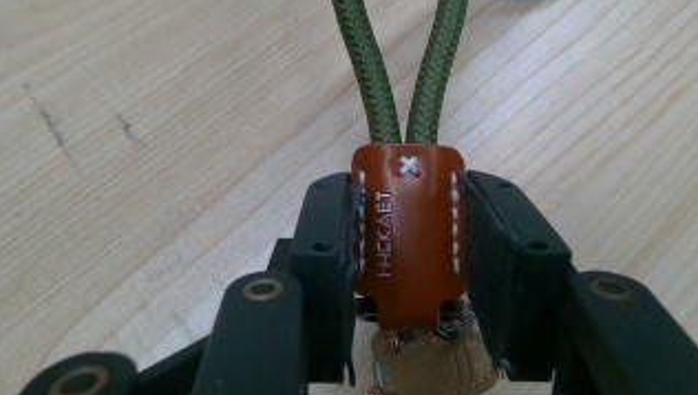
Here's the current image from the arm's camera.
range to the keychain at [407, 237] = 9.5cm
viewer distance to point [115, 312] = 15.1cm
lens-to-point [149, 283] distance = 15.2cm
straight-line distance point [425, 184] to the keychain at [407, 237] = 1.1cm
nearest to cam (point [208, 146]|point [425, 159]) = point [425, 159]
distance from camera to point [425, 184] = 9.5cm
